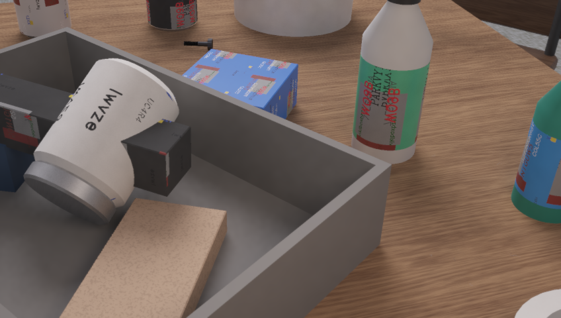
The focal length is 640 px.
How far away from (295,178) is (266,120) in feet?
0.173

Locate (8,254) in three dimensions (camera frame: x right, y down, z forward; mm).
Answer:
(-201, 71, 475)

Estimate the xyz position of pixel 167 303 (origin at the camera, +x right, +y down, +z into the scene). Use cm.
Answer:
(-7.2, 9.2, 41.1)

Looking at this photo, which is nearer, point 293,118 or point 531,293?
point 531,293

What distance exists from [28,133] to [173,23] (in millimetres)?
371

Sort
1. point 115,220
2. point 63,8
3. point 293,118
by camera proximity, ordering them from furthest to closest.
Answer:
point 63,8 → point 293,118 → point 115,220

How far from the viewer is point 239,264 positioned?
0.474 m

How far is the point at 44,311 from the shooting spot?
0.431m

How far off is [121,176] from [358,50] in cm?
42.5

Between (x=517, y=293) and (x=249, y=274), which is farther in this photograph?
(x=517, y=293)

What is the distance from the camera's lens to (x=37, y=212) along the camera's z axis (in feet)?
1.696

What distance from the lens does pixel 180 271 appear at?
17.14 inches

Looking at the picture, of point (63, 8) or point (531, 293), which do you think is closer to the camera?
point (531, 293)

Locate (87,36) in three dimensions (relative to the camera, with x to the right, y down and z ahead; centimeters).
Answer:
(-19.0, -12.0, 63.4)

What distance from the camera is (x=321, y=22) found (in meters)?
0.836

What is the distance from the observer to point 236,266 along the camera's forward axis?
472mm

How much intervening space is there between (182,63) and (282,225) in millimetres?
321

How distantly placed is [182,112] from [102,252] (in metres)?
0.170

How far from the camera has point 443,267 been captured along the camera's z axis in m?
0.481

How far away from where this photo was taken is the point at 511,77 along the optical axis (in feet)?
2.474

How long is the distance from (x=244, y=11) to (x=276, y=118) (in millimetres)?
382

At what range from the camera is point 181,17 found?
831mm

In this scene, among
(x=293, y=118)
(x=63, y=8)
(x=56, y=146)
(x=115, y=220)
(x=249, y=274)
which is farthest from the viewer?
(x=63, y=8)
